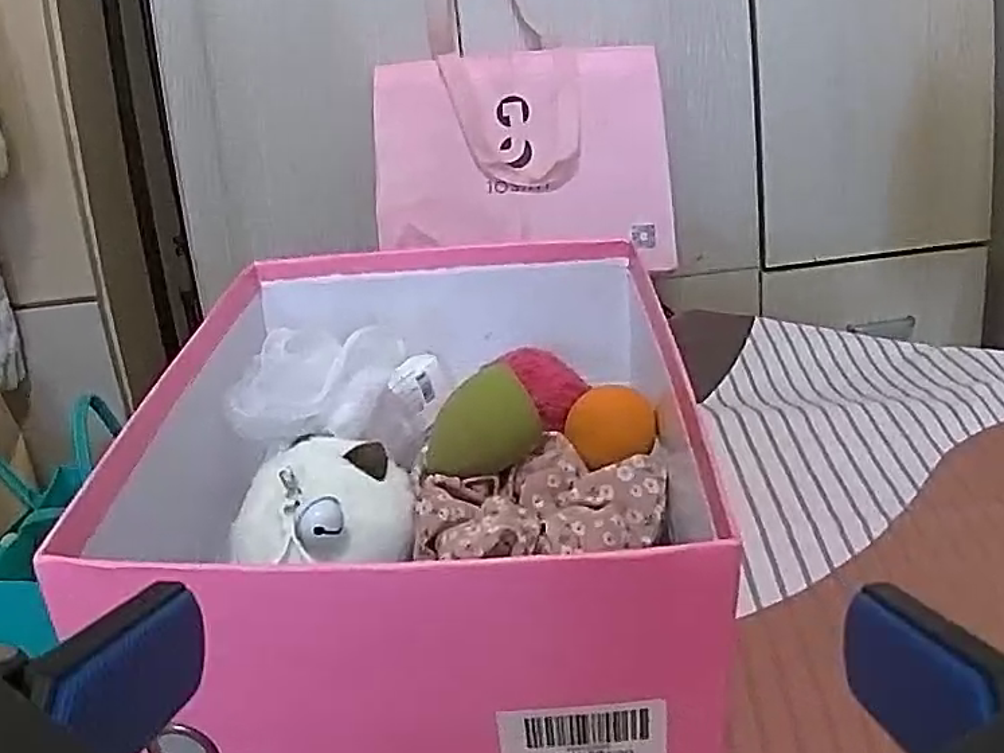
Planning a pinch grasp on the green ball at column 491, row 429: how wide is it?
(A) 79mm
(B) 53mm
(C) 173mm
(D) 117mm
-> (B)
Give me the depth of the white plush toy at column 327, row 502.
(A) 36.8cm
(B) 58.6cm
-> (A)
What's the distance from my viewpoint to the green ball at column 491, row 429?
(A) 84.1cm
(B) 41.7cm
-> (B)
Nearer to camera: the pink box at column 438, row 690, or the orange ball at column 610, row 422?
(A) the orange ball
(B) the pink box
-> (B)
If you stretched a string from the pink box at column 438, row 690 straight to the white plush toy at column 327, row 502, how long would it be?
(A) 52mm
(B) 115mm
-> (B)
